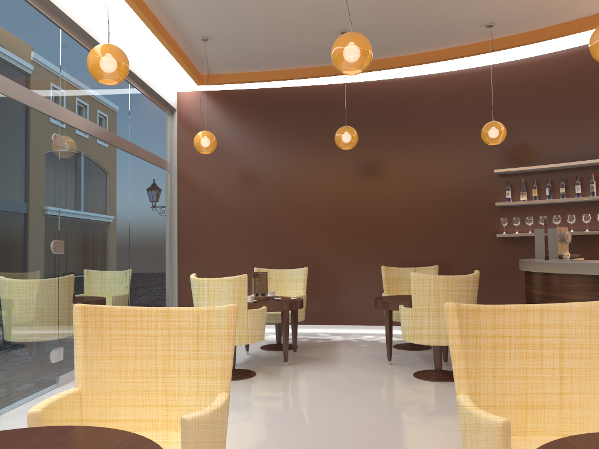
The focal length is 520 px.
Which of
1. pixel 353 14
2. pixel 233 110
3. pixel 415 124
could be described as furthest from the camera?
pixel 233 110

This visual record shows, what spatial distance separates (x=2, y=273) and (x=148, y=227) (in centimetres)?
316

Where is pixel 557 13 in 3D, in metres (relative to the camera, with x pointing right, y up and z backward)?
(3.07, 2.51, -6.17)

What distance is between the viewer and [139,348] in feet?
7.53

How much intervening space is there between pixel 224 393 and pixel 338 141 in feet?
15.6

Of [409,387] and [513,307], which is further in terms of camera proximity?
[409,387]

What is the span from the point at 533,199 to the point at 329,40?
11.2ft

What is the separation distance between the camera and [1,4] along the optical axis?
13.4ft

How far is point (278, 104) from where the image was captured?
8132mm

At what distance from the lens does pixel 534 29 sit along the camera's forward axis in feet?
21.7

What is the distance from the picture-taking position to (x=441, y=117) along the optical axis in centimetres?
755

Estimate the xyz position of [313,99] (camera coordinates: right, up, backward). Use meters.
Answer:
(0.22, 1.94, -8.06)

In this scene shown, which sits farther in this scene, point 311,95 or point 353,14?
point 311,95

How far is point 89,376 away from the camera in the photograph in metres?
2.18

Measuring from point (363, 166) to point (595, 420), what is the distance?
605 centimetres

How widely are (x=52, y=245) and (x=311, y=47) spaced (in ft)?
14.0

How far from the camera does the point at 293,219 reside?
26.3 feet

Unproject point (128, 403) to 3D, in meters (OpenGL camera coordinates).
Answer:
(-0.74, -0.77, -2.25)

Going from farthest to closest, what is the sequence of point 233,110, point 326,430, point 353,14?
point 233,110 → point 353,14 → point 326,430

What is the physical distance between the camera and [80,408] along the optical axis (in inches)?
83.8

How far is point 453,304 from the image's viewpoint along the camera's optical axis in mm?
2027

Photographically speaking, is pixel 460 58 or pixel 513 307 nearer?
pixel 513 307

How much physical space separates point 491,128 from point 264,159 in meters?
3.42
